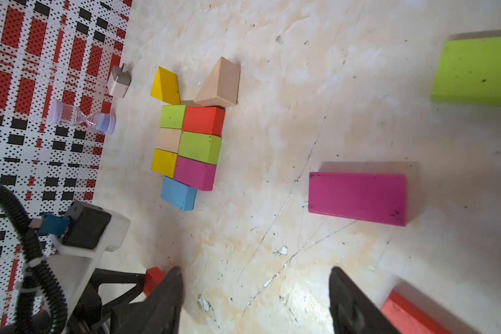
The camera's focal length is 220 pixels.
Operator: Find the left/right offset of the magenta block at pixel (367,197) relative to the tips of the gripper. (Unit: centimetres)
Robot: Right by 7.2 cm
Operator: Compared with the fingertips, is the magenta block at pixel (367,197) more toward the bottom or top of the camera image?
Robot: Top
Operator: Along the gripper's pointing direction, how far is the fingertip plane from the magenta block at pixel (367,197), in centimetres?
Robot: 5.2 cm
